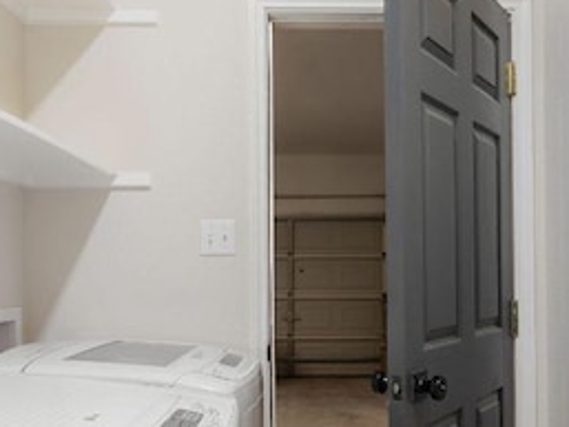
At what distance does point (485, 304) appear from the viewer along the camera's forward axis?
1.89 m

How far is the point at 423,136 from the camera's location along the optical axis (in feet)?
5.14

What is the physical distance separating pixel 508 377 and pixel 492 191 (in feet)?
1.94

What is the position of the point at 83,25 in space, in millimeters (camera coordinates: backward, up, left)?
(-2274, 611, 655)

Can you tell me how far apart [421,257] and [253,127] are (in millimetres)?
884

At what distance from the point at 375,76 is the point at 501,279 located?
281 centimetres

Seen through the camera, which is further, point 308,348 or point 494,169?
point 308,348

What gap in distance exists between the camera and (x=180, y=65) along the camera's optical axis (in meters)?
2.24

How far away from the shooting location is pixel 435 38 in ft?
5.45

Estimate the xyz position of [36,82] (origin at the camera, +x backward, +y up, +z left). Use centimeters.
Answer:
(-227, 42, 81)

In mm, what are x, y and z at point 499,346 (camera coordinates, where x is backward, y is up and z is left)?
(-1966, -411, -665)

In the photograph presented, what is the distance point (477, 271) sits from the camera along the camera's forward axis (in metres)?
1.83

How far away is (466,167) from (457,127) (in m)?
0.11

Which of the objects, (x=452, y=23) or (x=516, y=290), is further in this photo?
(x=516, y=290)

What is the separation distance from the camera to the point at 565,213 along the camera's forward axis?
78.1 inches

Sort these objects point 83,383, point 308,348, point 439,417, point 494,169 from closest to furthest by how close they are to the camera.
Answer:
point 83,383 < point 439,417 < point 494,169 < point 308,348

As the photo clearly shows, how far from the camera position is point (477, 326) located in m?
1.83

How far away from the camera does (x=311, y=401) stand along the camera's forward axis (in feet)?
20.4

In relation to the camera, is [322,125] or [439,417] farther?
[322,125]

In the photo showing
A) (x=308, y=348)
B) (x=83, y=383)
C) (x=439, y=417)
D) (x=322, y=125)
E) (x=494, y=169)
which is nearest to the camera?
(x=83, y=383)

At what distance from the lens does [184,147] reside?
222 centimetres

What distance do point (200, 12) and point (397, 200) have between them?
1132 millimetres

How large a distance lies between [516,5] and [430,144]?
893mm
